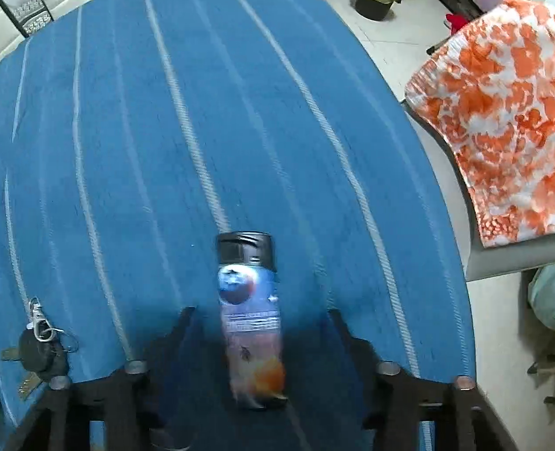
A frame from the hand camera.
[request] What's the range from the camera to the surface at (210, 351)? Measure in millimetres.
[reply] 117 mm
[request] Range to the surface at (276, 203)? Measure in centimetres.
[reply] 13 cm
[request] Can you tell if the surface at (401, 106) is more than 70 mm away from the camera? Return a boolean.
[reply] true
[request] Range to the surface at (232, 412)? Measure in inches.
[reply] 4 in
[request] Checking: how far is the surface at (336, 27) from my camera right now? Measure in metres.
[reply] 0.16 m
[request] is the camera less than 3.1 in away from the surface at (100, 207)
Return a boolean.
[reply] false
